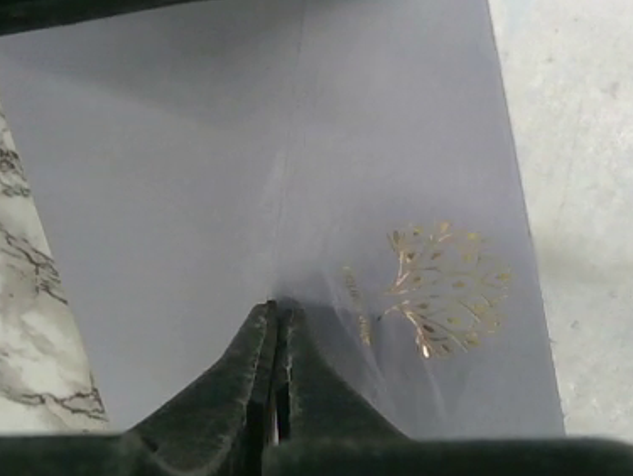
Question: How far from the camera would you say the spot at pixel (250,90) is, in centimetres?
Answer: Roughly 14.2cm.

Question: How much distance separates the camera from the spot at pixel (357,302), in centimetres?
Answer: Approximately 15.0cm.

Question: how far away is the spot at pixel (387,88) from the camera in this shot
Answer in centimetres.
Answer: Its depth is about 13.6cm.

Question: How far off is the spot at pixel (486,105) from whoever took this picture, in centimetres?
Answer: 13.3cm, roughly.

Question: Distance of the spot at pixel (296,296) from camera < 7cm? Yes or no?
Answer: No.

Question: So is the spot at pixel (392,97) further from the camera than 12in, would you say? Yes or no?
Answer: No.

